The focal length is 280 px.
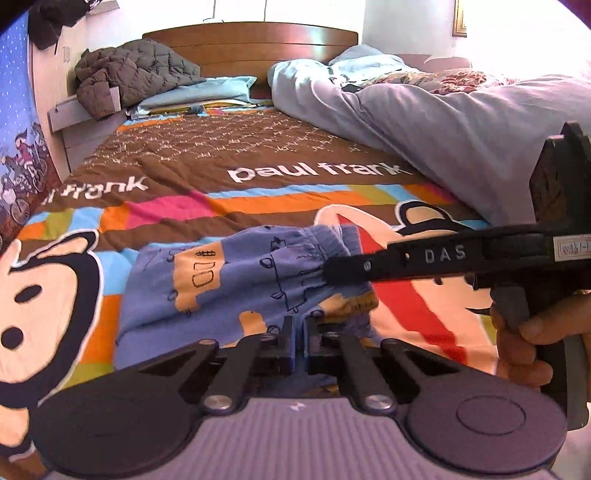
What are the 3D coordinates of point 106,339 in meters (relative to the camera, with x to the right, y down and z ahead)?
(-0.184, 0.080, 0.207)

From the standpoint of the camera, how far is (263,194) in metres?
0.461

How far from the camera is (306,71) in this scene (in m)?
1.104

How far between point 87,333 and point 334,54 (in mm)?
2033

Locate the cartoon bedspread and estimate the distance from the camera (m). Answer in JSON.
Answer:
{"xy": [258, 199], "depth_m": 0.447}

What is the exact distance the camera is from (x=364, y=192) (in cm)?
49.2

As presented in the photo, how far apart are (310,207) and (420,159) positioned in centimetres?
32.5

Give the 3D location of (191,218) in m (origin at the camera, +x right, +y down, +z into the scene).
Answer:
(-0.161, -0.056, 0.389)

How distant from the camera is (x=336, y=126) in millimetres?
802

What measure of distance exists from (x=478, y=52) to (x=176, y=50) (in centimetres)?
166.3

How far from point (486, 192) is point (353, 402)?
0.498 m

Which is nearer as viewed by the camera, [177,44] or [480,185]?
[480,185]

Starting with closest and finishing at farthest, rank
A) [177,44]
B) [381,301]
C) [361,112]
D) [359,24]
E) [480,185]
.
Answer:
1. [381,301]
2. [480,185]
3. [361,112]
4. [177,44]
5. [359,24]

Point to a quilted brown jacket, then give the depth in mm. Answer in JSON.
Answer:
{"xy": [129, 78], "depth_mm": 919}

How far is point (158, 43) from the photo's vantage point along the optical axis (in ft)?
3.672

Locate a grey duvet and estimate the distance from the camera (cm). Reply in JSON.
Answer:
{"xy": [461, 122], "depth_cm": 39.9}

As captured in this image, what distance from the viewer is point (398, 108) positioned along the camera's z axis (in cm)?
57.6

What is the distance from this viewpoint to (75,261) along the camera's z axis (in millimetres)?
277

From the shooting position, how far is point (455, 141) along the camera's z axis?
1.415ft

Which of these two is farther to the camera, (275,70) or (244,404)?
(275,70)
